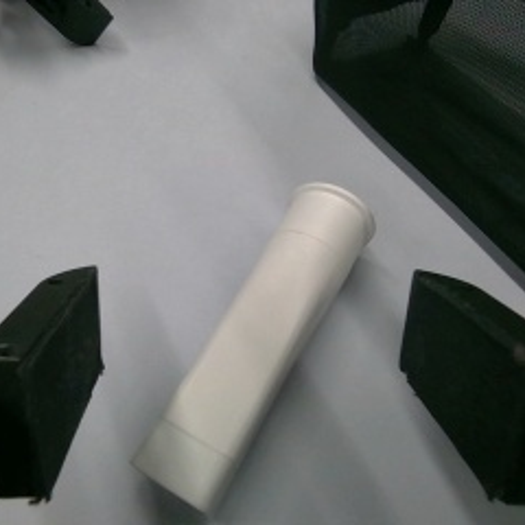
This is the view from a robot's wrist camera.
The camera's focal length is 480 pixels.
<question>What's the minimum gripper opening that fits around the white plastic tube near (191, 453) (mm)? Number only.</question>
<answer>19</answer>
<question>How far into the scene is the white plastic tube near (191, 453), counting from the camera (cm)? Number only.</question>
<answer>10.1</answer>
